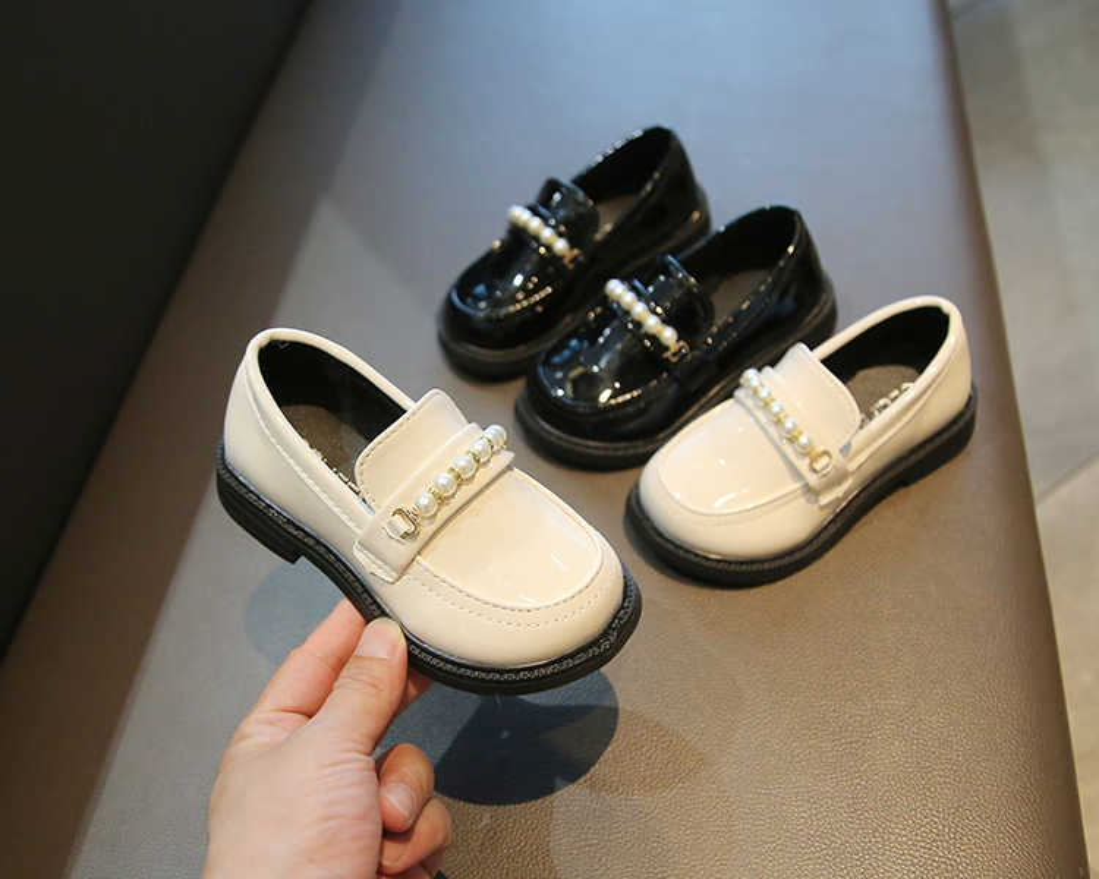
Input: Based on this photo, what's the distance between the black rubber sole located at (369, 607) and the beige patent leather loafer located at (419, 520), in metres?
Output: 0.046 meters.
Input: How far away does the black rubber sole located at (369, 607) sit from the point where this was shot, in metres?
Output: 0.378 meters.
Input: teleop here, will the beige patent leather loafer located at (419, 520) fit between the pads at 0.2 meters open?
Output: Yes.
Input: To pick up the black patent leather loafer located at (677, 342), how wide is it across, in metres?
Output: 0.066 meters.
